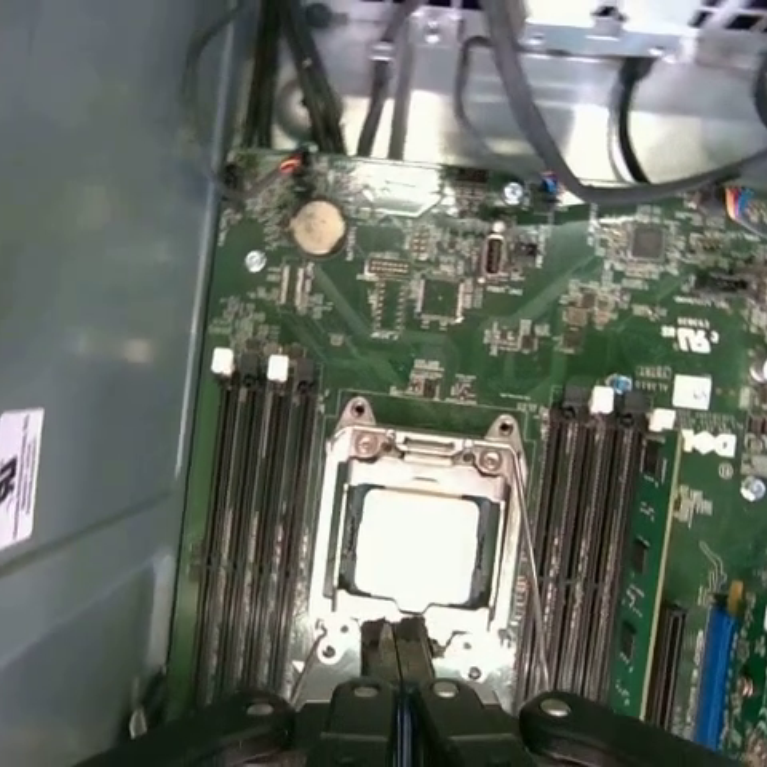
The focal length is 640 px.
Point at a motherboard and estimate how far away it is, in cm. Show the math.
Location: (508, 414)
Edges: (516, 705), (564, 199)
Span in the image = √((564 - 516)² + (705 - 199)²) = 508 px
Actual span ≈ 19.1 cm
Distance = focal length × actual span / span in the image = 640 × 19.1 / 508 = 24.1 cm
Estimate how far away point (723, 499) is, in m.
0.23
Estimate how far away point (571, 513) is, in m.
0.23
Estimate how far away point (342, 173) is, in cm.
24.2
